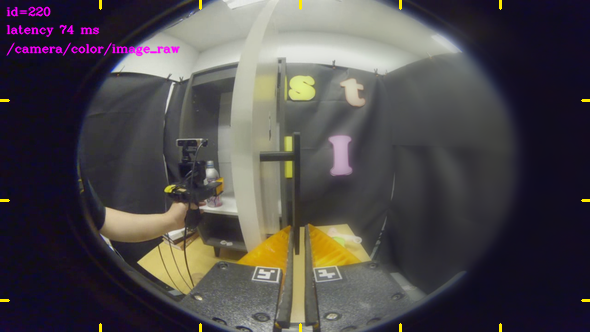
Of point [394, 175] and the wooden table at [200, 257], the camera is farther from point [394, 175].
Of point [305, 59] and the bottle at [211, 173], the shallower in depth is the bottle at [211, 173].
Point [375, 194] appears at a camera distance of 79.9 cm.
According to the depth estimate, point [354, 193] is 81.3 cm from the camera.
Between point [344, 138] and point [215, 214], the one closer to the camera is point [215, 214].
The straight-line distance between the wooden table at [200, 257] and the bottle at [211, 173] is 44.6 cm.
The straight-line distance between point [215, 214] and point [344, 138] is 75.9 cm.
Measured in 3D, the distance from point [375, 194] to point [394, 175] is 18.2 cm.
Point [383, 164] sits 77.0 cm from the camera.
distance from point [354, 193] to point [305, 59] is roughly 104.3 cm
